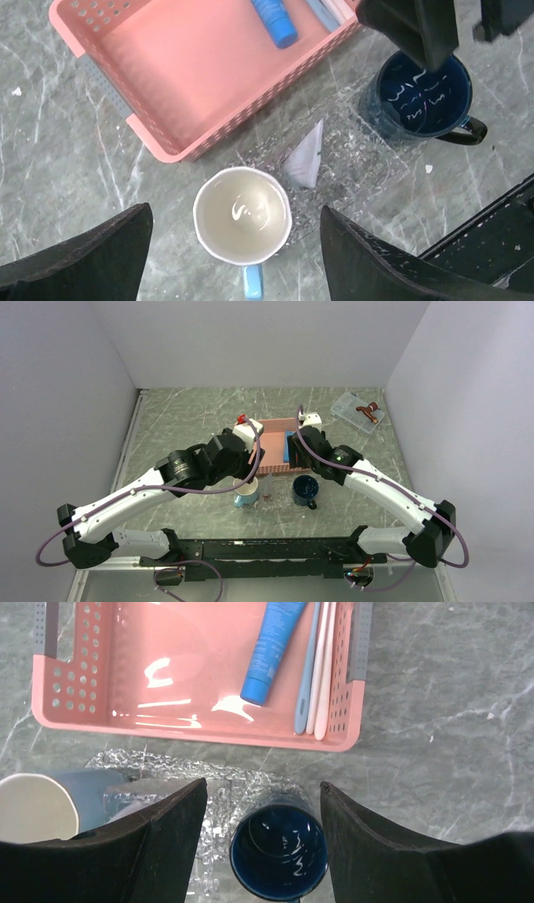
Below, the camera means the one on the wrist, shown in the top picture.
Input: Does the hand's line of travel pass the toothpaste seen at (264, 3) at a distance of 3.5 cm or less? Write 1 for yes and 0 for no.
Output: 0
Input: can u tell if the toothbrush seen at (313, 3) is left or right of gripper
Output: I'm going with right.
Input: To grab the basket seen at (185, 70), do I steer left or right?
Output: It's left for the basket seen at (185, 70).
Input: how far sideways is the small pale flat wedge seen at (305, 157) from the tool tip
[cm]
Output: About 4.9 cm right, I think.
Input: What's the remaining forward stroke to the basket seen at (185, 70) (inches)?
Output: 11.2 in forward.
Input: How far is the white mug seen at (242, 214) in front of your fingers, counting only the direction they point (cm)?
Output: Looks like 10.6 cm.
